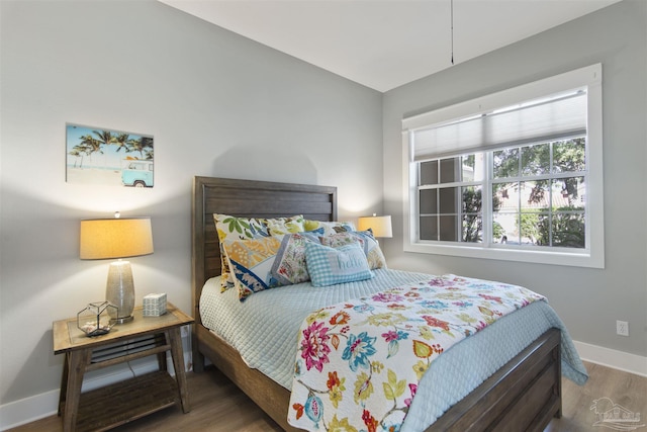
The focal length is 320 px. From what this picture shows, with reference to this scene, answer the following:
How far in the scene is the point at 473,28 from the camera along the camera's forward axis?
2.71 metres

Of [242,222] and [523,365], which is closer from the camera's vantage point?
[523,365]

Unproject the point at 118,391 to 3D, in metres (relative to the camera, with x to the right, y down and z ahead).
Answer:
(-1.27, 1.09, 1.97)

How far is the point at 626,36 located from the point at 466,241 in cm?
206

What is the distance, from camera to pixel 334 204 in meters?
3.45

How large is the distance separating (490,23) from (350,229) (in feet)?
6.87

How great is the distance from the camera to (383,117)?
4.12 m

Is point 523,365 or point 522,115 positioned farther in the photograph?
point 522,115

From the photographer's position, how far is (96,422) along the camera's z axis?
1.66 metres

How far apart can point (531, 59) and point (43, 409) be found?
4.46 meters

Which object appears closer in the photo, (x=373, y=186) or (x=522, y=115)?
(x=522, y=115)

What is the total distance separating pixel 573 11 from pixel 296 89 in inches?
93.7

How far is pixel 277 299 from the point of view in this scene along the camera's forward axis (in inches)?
71.5

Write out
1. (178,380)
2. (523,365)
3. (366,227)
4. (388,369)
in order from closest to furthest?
(388,369) → (523,365) → (178,380) → (366,227)

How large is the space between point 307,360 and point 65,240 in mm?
1729

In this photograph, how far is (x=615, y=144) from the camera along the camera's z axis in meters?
2.42

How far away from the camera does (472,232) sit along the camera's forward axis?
11.1 ft

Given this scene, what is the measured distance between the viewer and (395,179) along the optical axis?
400 cm

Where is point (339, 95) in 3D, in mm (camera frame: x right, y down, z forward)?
(179, -1371, 3607)

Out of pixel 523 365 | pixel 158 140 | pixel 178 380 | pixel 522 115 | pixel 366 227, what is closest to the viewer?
pixel 523 365

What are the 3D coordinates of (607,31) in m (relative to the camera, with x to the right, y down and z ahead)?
(2.19, -1.42, 2.45)

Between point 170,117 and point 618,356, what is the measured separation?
386 cm

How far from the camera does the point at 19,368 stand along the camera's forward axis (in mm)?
1829
